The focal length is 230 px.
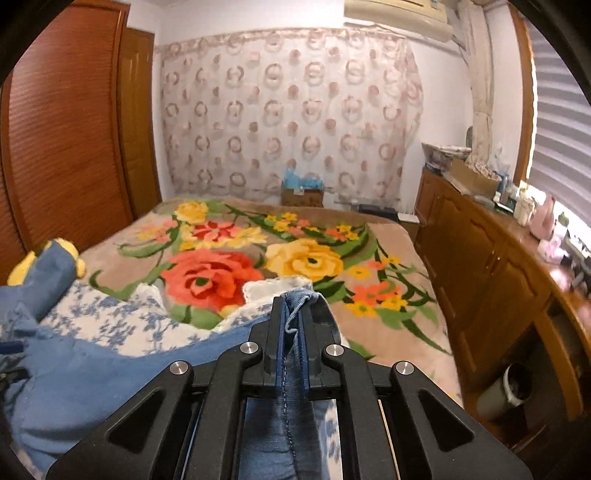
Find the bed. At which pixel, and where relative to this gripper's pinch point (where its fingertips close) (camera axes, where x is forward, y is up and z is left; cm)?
(332, 295), offset (59.5, -13.1, -14.1)

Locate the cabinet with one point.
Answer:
[480, 259]

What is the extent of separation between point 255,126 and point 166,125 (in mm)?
903

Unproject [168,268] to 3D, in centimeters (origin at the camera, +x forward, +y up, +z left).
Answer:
(79.5, -9.3, 47.0)

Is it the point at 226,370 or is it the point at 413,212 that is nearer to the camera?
the point at 226,370

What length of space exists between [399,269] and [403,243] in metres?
0.248

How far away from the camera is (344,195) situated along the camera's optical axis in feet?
6.108

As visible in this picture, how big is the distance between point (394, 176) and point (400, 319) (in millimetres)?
1435

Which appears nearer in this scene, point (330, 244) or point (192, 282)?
point (192, 282)

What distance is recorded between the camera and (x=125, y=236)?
91.5 cm

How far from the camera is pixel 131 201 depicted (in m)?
1.127

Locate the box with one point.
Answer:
[307, 194]

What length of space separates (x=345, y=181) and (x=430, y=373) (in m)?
1.608

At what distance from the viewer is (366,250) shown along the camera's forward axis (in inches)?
37.77

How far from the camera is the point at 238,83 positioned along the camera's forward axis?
1.492 metres

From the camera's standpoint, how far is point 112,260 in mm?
731

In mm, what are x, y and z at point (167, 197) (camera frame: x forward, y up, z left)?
(2134, 501, 1286)

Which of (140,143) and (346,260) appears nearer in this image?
(346,260)

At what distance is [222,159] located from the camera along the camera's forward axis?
1.858 meters

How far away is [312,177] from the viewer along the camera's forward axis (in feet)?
6.055
